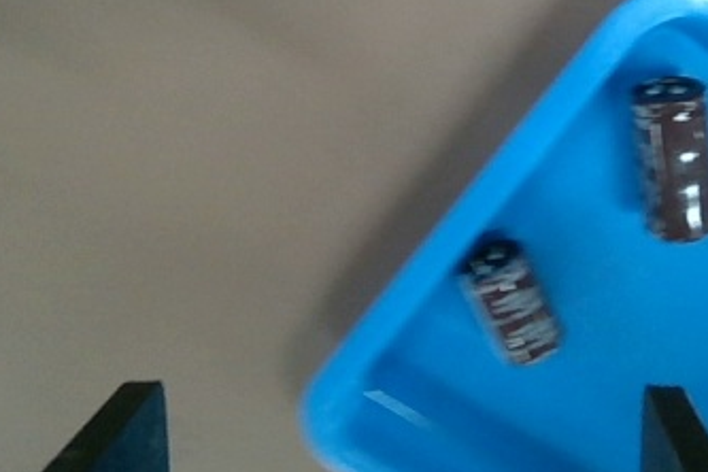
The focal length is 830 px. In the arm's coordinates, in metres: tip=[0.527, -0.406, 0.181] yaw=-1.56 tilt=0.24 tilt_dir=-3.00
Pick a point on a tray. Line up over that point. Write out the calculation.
Tray: pixel (407, 405)
Where the gripper would land: (414, 127)
Gap right in the image: about -0.008 m
Gap up in the image: about -0.136 m
Image right, in the arm's axes = (cos(yaw), sin(yaw)) = (cos(-1.56), sin(-1.56)) = (0.011, -1.000)
Image up, in the arm's axes = (-sin(yaw), cos(yaw)) = (1.000, 0.011)
Move = gap right * image right + gap up * image up = -0.008 * (0.011, -1.000) + (-0.136) * (1.000, 0.011) = (-0.136, 0.007) m
Target = tip + move = (0.527, -0.406) + (-0.136, 0.007) = (0.391, -0.399) m
Distance to move = sqrt((-0.136)^2 + 0.007^2) = 0.136 m
Lined up before the move (within 0.02 m)? 0.136 >= 0.02, so no
